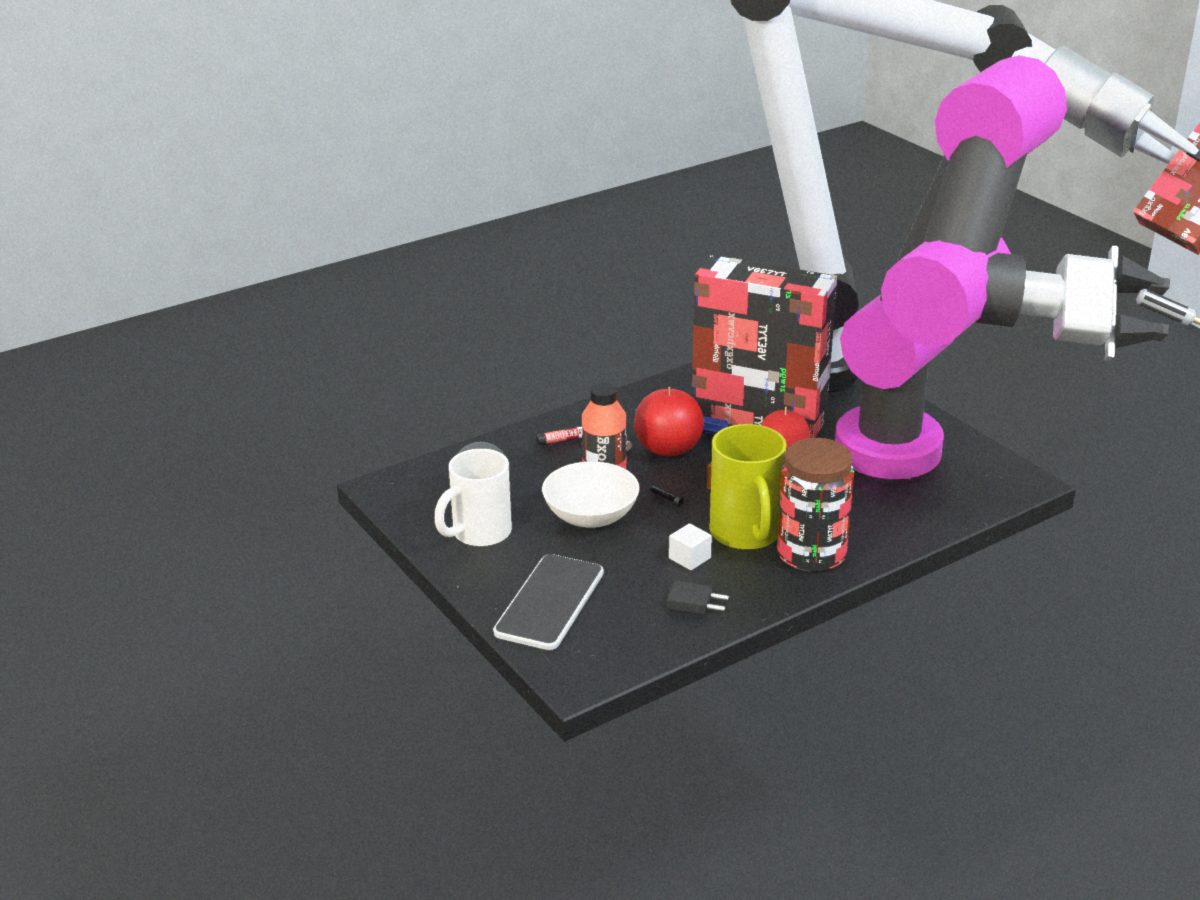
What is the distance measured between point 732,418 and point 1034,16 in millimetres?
2603

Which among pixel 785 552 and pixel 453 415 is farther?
pixel 453 415

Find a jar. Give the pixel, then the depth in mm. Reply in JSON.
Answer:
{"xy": [815, 504], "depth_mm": 1664}

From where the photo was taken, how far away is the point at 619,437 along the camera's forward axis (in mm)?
1837

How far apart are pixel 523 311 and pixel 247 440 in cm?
79.4

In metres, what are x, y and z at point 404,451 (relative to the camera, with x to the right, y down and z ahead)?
(-0.402, 0.003, 3.252)

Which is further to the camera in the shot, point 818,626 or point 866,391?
point 818,626

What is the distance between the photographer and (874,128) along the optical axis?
4.764 m

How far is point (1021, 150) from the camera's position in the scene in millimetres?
1586

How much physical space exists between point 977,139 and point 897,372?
0.299 m

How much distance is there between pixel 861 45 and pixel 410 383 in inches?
78.15

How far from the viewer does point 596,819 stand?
93.40 inches

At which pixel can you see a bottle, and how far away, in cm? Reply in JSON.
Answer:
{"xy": [604, 427], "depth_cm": 182.2}

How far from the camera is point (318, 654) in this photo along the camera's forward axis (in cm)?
270.5

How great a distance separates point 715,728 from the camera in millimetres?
2538

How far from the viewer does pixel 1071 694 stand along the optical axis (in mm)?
2598

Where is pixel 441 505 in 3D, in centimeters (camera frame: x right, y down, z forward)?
(-17.2, 6.0, 171.5)

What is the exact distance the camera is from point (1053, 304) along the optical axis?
5.255 ft

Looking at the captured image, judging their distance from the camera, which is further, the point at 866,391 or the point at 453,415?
the point at 453,415
